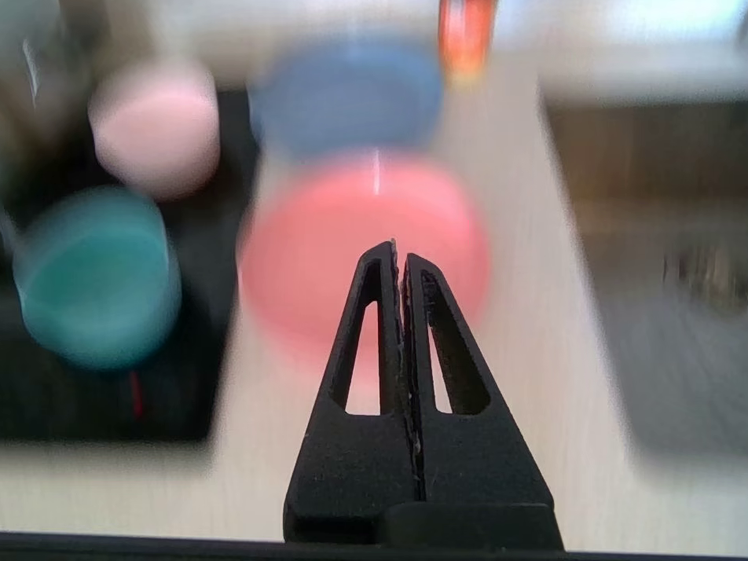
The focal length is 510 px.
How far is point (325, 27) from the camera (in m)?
0.616
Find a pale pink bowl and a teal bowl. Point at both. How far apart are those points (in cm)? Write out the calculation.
Pale pink bowl: at (376, 196), depth ~ 48.7 cm
Teal bowl: at (97, 267), depth ~ 44.7 cm
Offset in the image plane ~ 25.8 cm
Depth offset = 48.7 - 44.7 = 4.0 cm
Total distance = sqrt(offset in the image plane**2 + depth offset**2) = sqrt(25.8**2 + 4.0**2) = 26.1 cm
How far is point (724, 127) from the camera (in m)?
0.597
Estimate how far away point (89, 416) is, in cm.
39.1
